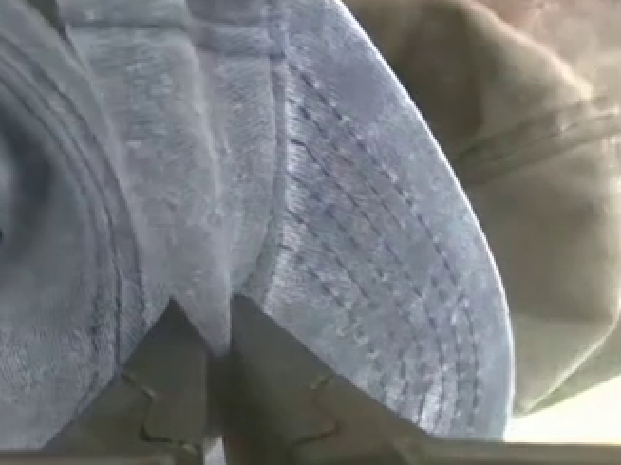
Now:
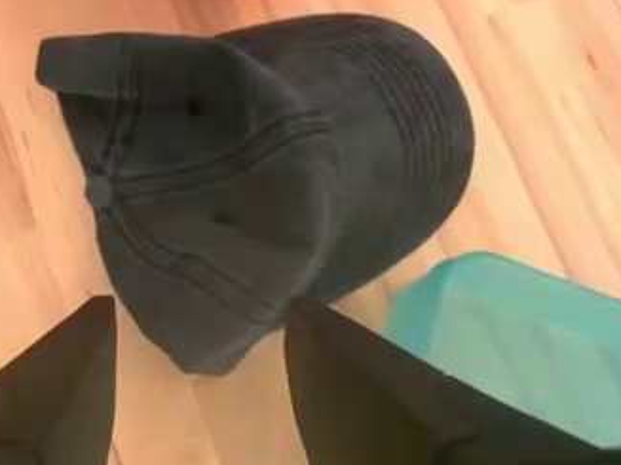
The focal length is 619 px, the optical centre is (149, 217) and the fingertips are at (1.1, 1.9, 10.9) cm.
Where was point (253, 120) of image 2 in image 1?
[493, 114]
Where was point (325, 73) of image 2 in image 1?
[613, 34]
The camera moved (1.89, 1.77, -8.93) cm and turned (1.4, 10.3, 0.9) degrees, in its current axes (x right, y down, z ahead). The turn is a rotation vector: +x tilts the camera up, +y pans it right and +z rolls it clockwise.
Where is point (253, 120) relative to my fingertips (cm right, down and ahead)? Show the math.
In image 1: (493, 114)
Lens distortion: small
Without the rotation = (493, 114) rotated by (-1.4, -10.3, -0.9) degrees = (357, 133)
Shift in x = 357 - 253 = 104 px
Pixels from centre = 357 - 149 = 208 px
Depth = (focal length · move right - pixels from centre · move ahead) / shift = (619 · 1.89 - 208 · (-8.93)) / 104 = (1169.91 - (-1857.44)) / 104 = 3027.35 / 104 = 29.1 cm
Right of the camera = (x - centre x) · depth / focal length = (253 - 149) · 29.1 / 619 = 4.9 cm
Down from the camera = (y - centre y) · depth / focal length = (120 - 217) · 29.1 / 619 = -4.6 cm
From the fingertips = (right, down, depth) - fingertips = (4.9, -4.6, 29.1) - (1.1, 1.9, 10.9) = (3.8, -6.5, 18.2) cm
Between the fingers? no
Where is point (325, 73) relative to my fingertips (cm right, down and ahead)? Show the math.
In image 1: (613, 34)
Lens distortion: small
Without the rotation = (613, 34) rotated by (-1.4, -10.3, -0.9) degrees = (454, 63)
Shift in x = 454 - 325 = 129 px
Pixels from centre = 454 - 149 = 305 px
Depth = (focal length · move right - pixels from centre · move ahead) / shift = (619 · 1.89 - 305 · (-8.93)) / 129 = (1169.91 - (-2723.65)) / 129 = 3893.56 / 129 = 30.2 cm
Right of the camera = (x - centre x) · depth / focal length = (325 - 149) · 30.2 / 619 = 8.6 cm
Down from the camera = (y - centre y) · depth / focal length = (73 - 217) · 30.2 / 619 = -7.0 cm
From the fingertips = (right, down, depth) - fingertips = (8.6, -7.0, 30.2) - (1.1, 1.9, 10.9) = (7.5, -8.9, 19.3) cm
Between the fingers? no
